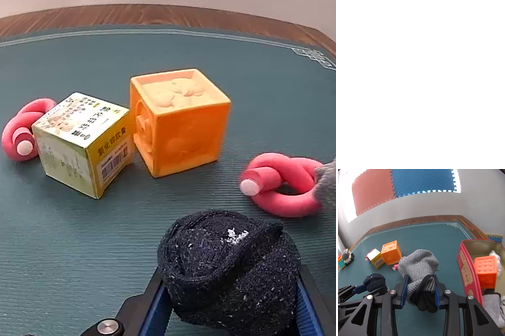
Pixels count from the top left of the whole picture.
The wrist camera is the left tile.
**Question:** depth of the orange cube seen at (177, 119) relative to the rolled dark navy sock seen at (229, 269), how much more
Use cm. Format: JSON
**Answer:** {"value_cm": 8.9}

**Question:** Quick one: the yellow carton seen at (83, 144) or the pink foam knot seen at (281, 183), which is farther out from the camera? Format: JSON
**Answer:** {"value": "pink foam knot"}

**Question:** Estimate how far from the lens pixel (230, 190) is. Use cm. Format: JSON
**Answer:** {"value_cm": 20.0}

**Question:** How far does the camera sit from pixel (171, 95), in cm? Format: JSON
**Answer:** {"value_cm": 18.6}

